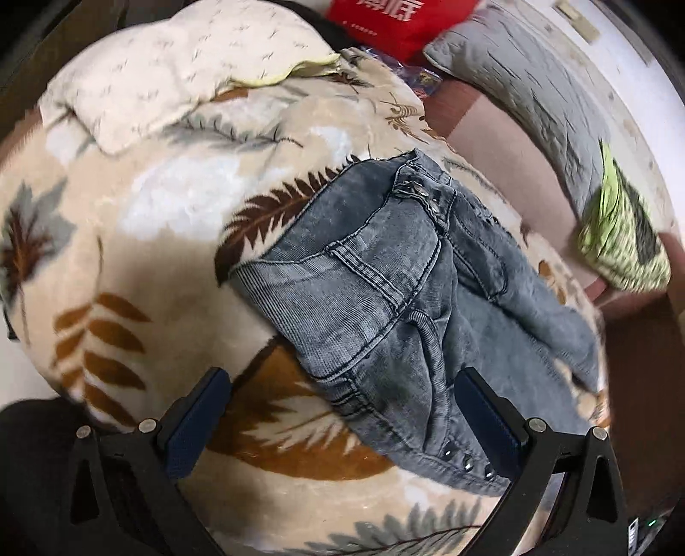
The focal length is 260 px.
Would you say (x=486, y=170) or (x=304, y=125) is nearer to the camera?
(x=304, y=125)

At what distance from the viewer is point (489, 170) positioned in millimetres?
517

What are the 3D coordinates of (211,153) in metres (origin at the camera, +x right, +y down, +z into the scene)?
(-0.103, -0.111, 0.169)

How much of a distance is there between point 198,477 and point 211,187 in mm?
179

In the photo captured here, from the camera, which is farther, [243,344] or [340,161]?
[340,161]

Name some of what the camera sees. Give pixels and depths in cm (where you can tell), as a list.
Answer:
- pink bolster [483,137]: 47.6 cm
- cream patterned pillow [171,64]
- leaf-patterned blanket [141,239]: 12.0 cm
- grey pillow [534,81]
- red bag [394,16]
- green checked blanket [620,243]

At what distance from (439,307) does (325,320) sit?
0.275 feet

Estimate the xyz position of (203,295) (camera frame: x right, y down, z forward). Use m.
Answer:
(-0.075, 0.001, 0.129)

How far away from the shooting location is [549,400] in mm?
241

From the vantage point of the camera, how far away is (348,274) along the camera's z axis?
15.9 centimetres

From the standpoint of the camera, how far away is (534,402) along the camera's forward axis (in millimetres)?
224

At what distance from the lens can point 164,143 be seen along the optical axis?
156 millimetres

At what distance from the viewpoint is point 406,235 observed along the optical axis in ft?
0.629

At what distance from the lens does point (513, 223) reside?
0.437 metres

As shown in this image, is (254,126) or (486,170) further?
(486,170)

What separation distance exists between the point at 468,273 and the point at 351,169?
0.152 metres

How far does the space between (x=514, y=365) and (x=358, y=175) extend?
0.254 m

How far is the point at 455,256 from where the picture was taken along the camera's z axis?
0.764 ft
